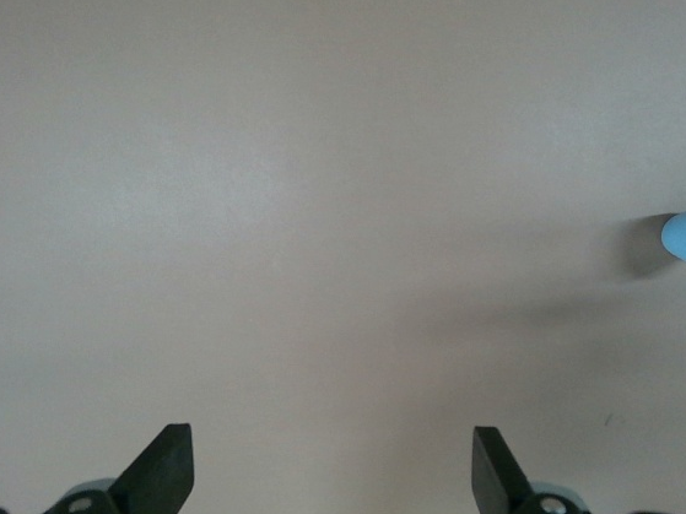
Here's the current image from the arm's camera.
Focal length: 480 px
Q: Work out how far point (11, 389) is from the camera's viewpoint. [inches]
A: 25.2 in
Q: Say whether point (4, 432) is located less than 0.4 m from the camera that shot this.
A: no
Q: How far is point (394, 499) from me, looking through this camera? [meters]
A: 0.644 m
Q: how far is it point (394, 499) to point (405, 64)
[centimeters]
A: 57.4 cm
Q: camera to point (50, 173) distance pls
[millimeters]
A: 607 mm
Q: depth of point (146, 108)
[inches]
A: 23.4 in
